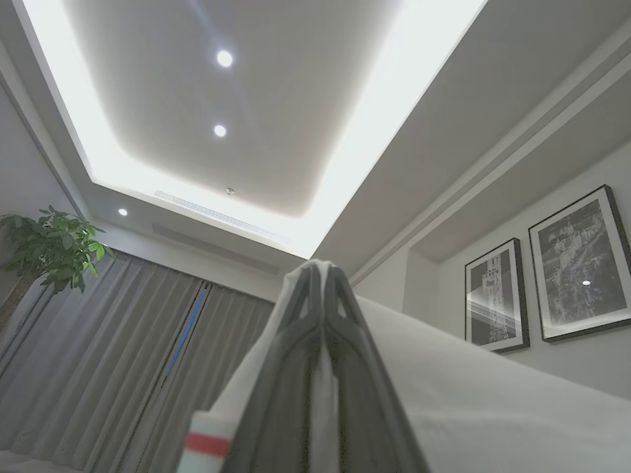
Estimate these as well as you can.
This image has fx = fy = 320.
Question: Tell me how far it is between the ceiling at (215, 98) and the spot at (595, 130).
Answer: Best guess: 2.14 m.

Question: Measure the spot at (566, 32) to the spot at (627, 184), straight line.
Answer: approx 0.70 m

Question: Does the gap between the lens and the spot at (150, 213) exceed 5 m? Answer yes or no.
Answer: No.

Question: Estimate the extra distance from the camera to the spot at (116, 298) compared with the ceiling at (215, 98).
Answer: The spot at (116, 298) is farther by 1.23 m.

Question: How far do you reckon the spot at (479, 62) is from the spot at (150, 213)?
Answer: Straight line: 3.20 m.

